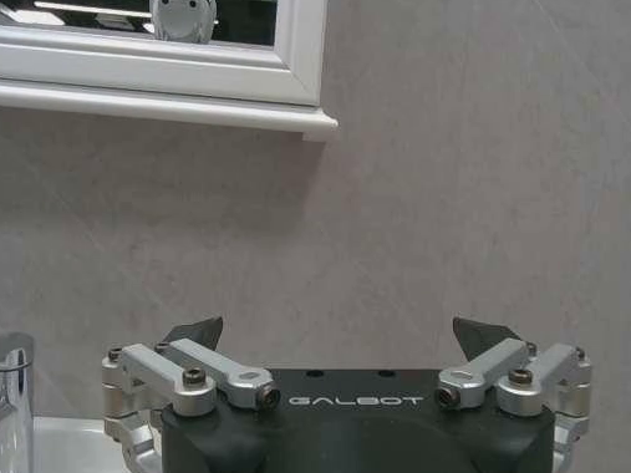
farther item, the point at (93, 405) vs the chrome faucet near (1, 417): The point at (93, 405)
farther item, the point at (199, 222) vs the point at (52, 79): The point at (199, 222)
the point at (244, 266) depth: 56.5 centimeters
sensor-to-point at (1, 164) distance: 53.5 centimeters
